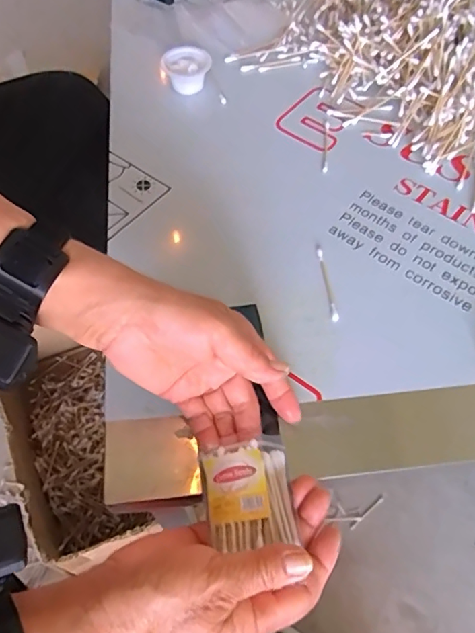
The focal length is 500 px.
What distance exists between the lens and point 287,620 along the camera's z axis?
0.285 metres

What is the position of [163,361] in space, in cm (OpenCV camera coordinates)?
(-4.9, 3.0, 33.2)

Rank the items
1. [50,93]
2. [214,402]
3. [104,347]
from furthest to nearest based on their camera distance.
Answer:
[50,93] > [214,402] > [104,347]

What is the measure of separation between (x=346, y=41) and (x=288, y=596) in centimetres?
54.8

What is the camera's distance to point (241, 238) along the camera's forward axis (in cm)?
45.9

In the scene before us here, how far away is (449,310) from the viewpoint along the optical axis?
1.385ft

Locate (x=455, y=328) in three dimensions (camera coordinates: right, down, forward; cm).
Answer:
(17.9, 1.0, 41.1)

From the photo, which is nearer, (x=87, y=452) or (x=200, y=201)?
(x=200, y=201)

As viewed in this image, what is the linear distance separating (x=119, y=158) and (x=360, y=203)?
244mm

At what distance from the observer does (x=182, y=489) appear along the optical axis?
0.341m

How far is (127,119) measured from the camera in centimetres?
53.3

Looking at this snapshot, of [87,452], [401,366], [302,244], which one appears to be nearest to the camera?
[401,366]

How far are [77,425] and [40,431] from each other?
5.9 centimetres

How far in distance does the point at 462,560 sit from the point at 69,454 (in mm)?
599

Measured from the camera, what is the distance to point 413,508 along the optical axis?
775 millimetres

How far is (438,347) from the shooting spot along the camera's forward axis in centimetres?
39.9

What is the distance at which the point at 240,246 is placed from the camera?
45.6 cm

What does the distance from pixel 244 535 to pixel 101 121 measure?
16.65 inches

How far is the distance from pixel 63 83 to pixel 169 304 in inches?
13.74

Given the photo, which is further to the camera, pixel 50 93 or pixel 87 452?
pixel 87 452

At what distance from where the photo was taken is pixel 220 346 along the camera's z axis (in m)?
0.304

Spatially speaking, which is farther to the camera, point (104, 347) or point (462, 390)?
point (462, 390)

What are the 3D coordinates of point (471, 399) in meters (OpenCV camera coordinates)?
(0.178, 0.063, 0.381)
